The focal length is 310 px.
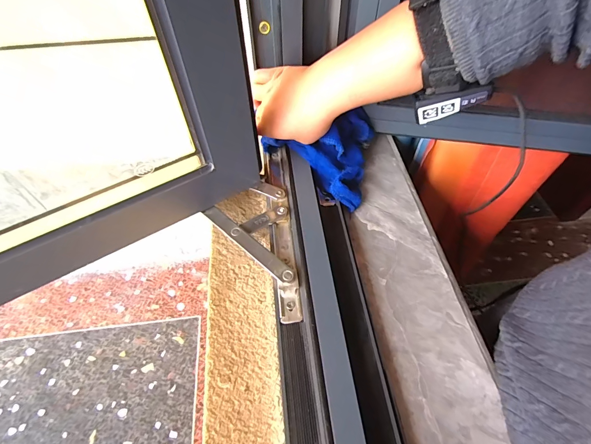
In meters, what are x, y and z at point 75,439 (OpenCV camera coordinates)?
(-0.699, 0.689, 0.998)

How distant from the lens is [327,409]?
0.243 metres

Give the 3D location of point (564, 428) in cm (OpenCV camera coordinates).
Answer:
(16.2, 12.4, 18.9)

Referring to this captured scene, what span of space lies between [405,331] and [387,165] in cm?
23.5

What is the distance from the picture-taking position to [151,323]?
1.213 m

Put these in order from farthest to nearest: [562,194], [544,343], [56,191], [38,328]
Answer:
[562,194], [38,328], [56,191], [544,343]

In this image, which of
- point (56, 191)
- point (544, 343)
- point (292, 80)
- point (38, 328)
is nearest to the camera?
point (544, 343)

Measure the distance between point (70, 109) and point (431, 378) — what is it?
0.999 meters

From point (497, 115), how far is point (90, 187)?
43.51 inches

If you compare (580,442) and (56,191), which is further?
(56,191)

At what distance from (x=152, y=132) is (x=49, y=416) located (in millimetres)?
985

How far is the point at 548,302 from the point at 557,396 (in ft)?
0.267

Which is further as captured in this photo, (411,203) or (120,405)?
(120,405)

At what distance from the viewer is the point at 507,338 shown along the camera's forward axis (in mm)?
274

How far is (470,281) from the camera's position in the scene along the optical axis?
129.9 cm

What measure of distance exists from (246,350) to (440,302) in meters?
0.204

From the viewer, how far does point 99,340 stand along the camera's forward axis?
3.875 feet

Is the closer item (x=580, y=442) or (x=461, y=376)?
(x=580, y=442)

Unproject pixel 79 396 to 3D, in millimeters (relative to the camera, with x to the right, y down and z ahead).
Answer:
(-735, 590, 1067)

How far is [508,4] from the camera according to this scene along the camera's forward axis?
8.53 inches

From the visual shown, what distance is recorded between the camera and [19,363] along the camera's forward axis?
1.120 m

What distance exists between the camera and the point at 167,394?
1075 millimetres

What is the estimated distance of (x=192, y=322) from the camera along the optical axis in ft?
3.998
